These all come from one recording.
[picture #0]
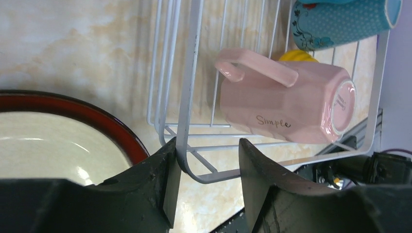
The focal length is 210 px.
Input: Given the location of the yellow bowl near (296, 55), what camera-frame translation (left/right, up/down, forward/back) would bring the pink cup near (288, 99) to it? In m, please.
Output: 0.048 metres right, 0.066 metres up, 0.099 metres forward.
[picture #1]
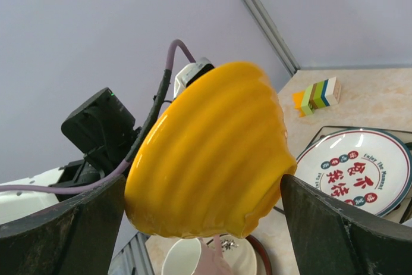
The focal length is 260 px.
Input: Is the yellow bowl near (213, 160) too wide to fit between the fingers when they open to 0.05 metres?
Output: Yes.
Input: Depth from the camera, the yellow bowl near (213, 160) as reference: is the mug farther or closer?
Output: Farther.
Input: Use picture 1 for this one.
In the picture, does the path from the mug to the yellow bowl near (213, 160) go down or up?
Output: Up.
